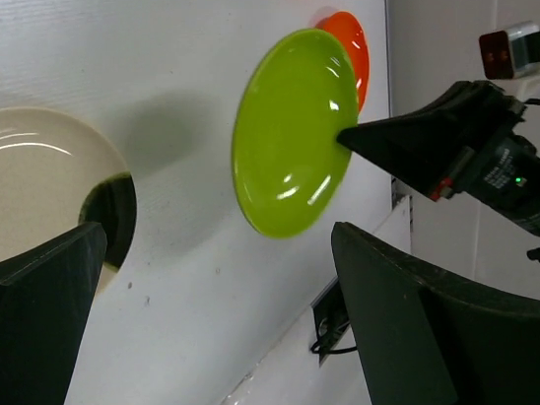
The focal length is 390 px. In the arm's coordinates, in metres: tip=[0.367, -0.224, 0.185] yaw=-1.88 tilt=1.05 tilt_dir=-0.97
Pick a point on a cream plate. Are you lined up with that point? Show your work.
Cream plate: pixel (6, 181)
Going straight down, the gripper lands at: (45, 190)
Offset right in the image ≈ -0.024 m
Offset up in the image ≈ 0.008 m
Image right, in the arm's axes = (cos(yaw), sin(yaw)) = (cos(-1.88), sin(-1.88)) = (-0.304, -0.953)
Image up, in the arm's axes = (-sin(yaw), cos(yaw)) = (0.953, -0.304)
Move = offset right × image right + offset up × image up = -0.024 × (-0.304, -0.953) + 0.008 × (0.953, -0.304) = (0.015, 0.020) m
Goal = tip + move = (0.367, -0.224) + (0.015, 0.020) = (0.382, -0.204) m
Distance to move = √(0.015² + 0.020²) = 0.025 m
Lined up (within 0.02 m)? 0.025 ≥ 0.02, so no
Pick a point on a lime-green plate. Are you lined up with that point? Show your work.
Lime-green plate: pixel (300, 101)
Going straight down, the gripper lands at: (45, 190)
Offset right in the image ≈ 0.148 m
Offset up in the image ≈ 0.061 m
Image right, in the arm's axes = (cos(yaw), sin(yaw)) = (cos(-1.88), sin(-1.88)) = (-0.304, -0.953)
Image up, in the arm's axes = (-sin(yaw), cos(yaw)) = (0.953, -0.304)
Move = offset right × image right + offset up × image up = 0.148 × (-0.304, -0.953) + 0.061 × (0.953, -0.304) = (0.013, -0.160) m
Goal = tip + move = (0.367, -0.224) + (0.013, -0.160) = (0.380, -0.384) m
Distance to move = √(0.013² + (-0.160)²) = 0.161 m
Lined up (within 0.02 m)? 0.161 ≥ 0.02, so no
